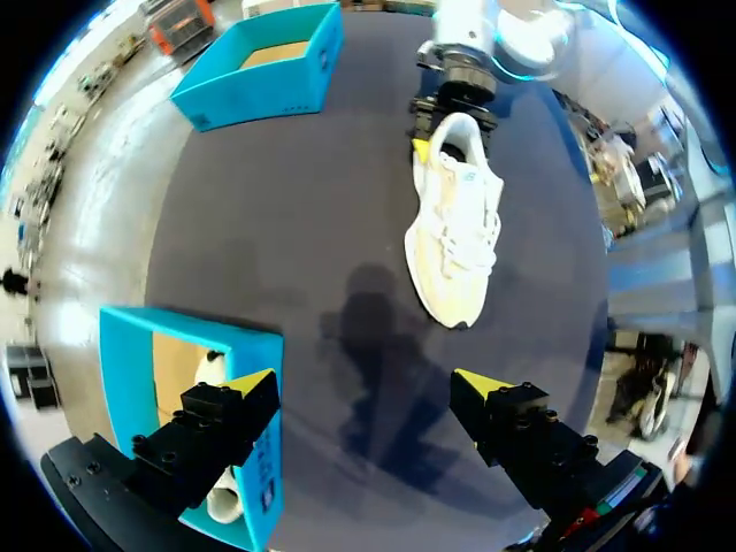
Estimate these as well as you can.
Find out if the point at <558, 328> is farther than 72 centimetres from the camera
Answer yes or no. no
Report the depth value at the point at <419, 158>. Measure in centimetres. 32.4 centimetres, roughly.
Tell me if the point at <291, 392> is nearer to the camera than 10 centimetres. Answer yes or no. no
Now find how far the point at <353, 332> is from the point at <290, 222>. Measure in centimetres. About 19.1 centimetres.
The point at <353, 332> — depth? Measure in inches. Somewhere near 13.2 inches.
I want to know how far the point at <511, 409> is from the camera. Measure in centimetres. 6.1 centimetres.
